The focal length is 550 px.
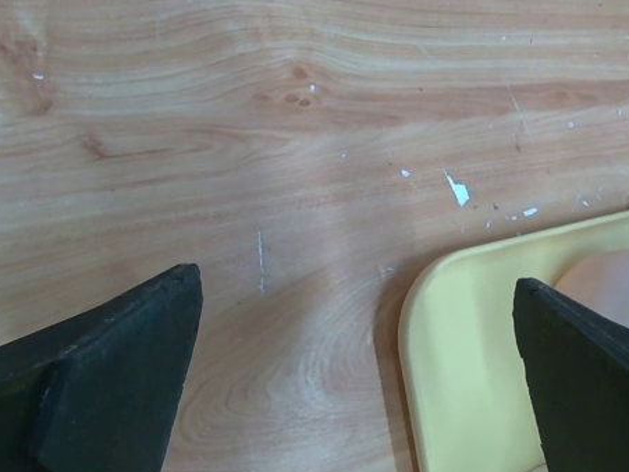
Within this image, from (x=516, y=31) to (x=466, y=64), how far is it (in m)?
0.04

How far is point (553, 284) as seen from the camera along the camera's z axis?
0.25m

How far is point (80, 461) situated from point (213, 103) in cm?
13.1

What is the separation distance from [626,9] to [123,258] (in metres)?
0.29

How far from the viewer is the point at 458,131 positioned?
0.23 meters

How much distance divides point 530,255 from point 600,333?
15.3cm

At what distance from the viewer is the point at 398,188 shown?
0.723 feet

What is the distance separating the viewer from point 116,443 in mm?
104

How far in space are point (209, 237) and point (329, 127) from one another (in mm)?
63

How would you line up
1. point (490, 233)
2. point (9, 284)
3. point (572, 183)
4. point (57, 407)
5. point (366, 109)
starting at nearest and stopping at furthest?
point (57, 407) → point (9, 284) → point (366, 109) → point (490, 233) → point (572, 183)

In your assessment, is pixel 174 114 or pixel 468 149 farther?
pixel 468 149

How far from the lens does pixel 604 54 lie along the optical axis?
0.27 meters

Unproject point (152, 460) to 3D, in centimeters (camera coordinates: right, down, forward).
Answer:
(-3.5, 4.9, 12.2)

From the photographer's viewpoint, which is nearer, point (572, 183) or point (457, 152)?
point (457, 152)

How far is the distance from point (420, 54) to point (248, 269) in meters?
0.12

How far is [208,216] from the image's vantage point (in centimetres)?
19.0

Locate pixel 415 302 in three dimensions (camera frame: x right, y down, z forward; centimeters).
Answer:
(3.9, 2.5, 20.7)

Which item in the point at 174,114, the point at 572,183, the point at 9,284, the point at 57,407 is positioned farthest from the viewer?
the point at 572,183

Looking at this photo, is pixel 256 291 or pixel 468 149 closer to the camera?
pixel 256 291

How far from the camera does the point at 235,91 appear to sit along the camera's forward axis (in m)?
0.20

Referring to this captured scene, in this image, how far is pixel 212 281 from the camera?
19.0 centimetres

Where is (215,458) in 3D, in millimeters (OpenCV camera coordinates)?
(-33, 74, 187)

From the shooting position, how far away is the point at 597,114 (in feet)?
0.89
